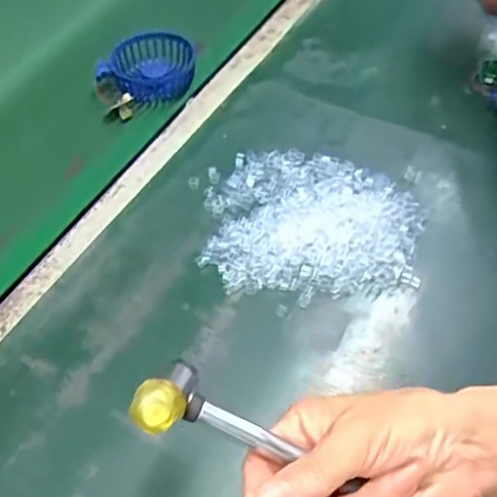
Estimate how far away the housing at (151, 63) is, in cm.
62.3
